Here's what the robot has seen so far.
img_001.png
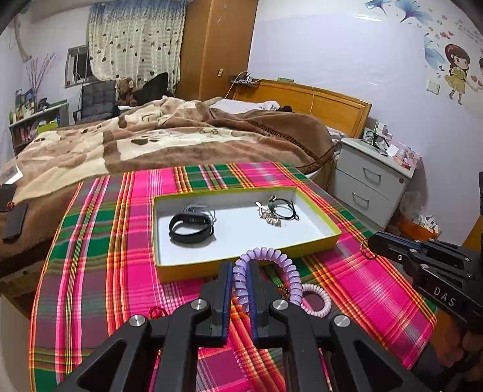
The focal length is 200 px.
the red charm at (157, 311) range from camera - 17.4 cm
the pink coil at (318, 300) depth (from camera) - 21.8 cm
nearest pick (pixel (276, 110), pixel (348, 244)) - pixel (348, 244)
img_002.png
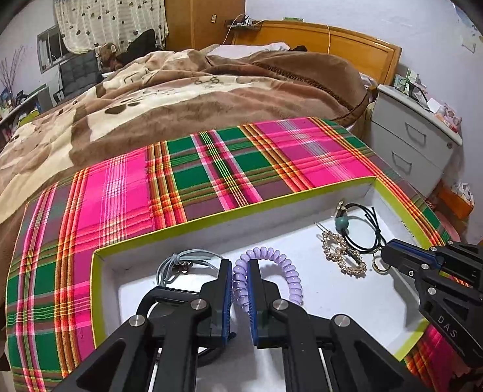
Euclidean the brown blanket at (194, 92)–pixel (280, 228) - 60.0 cm
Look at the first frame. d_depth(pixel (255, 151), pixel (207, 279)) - 59.8 cm
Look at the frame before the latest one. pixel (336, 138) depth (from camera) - 108.2 cm
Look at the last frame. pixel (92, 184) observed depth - 21.3 cm
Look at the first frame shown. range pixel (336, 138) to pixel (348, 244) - 95.7 cm
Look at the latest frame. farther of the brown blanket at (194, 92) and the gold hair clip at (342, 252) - the brown blanket
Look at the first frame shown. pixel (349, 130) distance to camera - 116.6 cm
